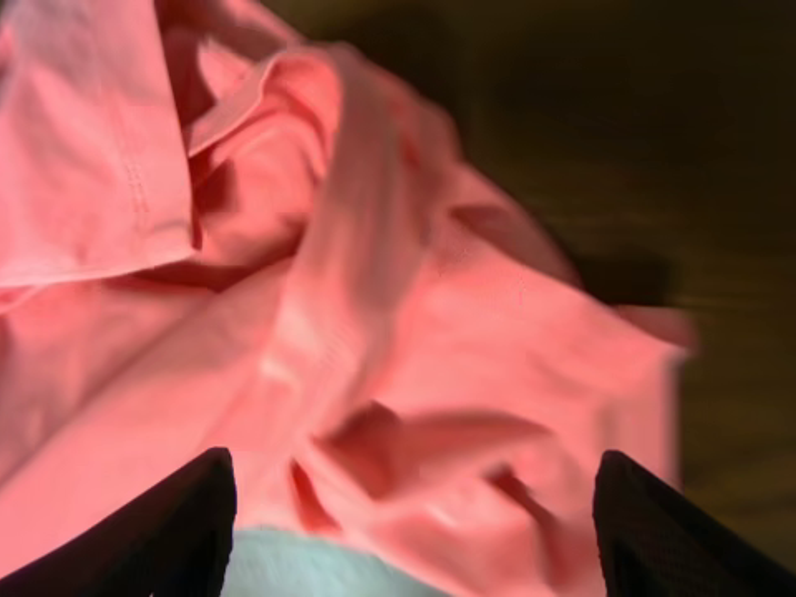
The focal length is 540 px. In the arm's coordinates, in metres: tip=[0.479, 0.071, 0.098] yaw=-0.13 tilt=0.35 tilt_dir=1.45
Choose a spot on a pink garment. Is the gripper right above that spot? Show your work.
Pink garment: pixel (214, 262)
Going straight down, the gripper lands at: (416, 373)
Error right in the image: about -0.067 m
Error up in the image: about 0.040 m
Image right, in the arm's axes = (cos(yaw), sin(yaw)) = (cos(-0.13), sin(-0.13)) = (0.992, -0.130)
Image up, in the arm's axes = (-sin(yaw), cos(yaw)) = (0.130, 0.992)
Move = error right * image right + error up * image up = -0.067 * (0.992, -0.130) + 0.040 * (0.130, 0.992) = (-0.061, 0.048) m
Goal = tip + move = (0.479, 0.071) + (-0.061, 0.048) = (0.418, 0.119) m
Length of the move = sqrt((-0.061)^2 + 0.048^2) = 0.078 m
Lined up (within 0.02 m)? 0.078 >= 0.02, so no
